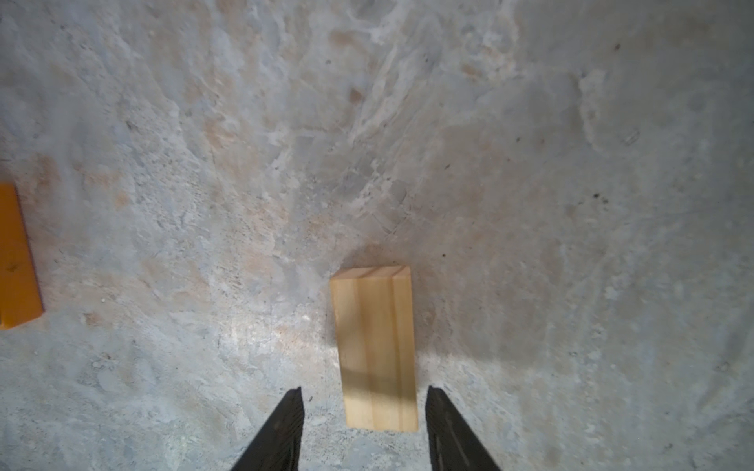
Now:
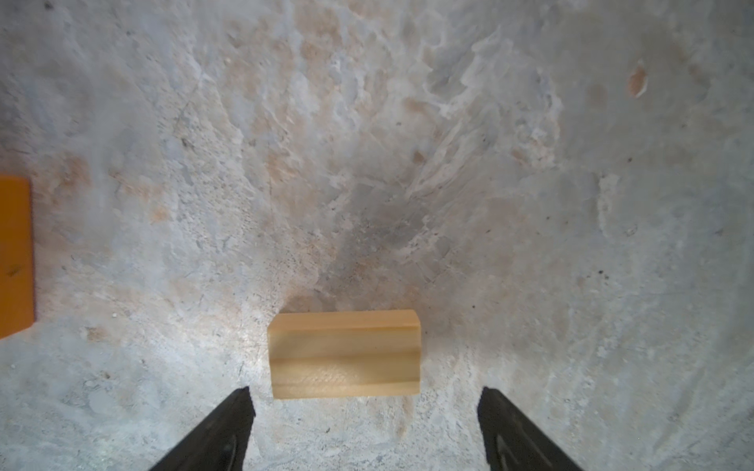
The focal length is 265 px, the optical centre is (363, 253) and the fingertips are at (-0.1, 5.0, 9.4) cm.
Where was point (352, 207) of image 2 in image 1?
[295, 164]
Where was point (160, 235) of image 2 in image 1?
[126, 219]
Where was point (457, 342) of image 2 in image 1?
[431, 297]
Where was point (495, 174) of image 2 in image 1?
[446, 98]
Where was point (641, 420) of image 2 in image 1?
[676, 373]
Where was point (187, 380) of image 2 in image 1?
[174, 356]
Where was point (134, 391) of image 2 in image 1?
[132, 370]
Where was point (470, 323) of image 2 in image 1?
[442, 274]
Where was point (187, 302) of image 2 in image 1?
[160, 281]
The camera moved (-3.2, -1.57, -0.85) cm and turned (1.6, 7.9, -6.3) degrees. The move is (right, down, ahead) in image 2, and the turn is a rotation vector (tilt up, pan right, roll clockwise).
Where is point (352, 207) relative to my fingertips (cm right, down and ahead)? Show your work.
Match in image 1: (295, 164)
Lens distortion: small
With the camera's turn undone = (295, 164) rotated by (-1.6, -7.9, 6.3) degrees = (266, 159)
Parallax in x = 266 - 352 = -86 px
Pixels from centre = 266 - 363 = -97 px
Depth = (focal length * move right - pixels from centre * move ahead) / parallax = (265 * (-3.2) - (-97) * (-0.85)) / (-86) = (-848 - 82.45) / (-86) = -930.45 / (-86) = 10.8 cm
Right of the camera: about -0.5 cm
Down from the camera: about -1.7 cm
From the fingertips = (right, down, depth) - fingertips = (-0.5, -1.7, 10.8) - (-0.1, 5.0, 9.4) = (-0.4, -6.7, 1.4) cm
If I closed now, would that point be between the fingertips? no
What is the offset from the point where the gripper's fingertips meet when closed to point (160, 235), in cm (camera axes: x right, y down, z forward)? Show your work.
Match in image 1: (126, 219)
Lens distortion: small
With the camera's turn undone = (126, 219) rotated by (-1.6, -7.9, 6.3) degrees = (58, 190)
Parallax in x = 58 - 160 = -102 px
Pixels from centre = 58 - 363 = -305 px
Depth = (focal length * move right - pixels from centre * move ahead) / parallax = (265 * (-3.2) - (-305) * (-0.85)) / (-102) = (-848 - 259.25) / (-102) = -1107.25 / (-102) = 10.9 cm
Right of the camera = (x - centre x) * depth / focal length = (160 - 363) * 10.9 / 265 = -8.3 cm
Down from the camera = (y - centre y) * depth / focal length = (235 - 253) * 10.9 / 265 = -0.7 cm
From the fingertips = (right, down, depth) - fingertips = (-8.3, -0.7, 10.9) - (-0.1, 5.0, 9.4) = (-8.2, -5.7, 1.5) cm
If I closed now, would that point be between the fingertips? no
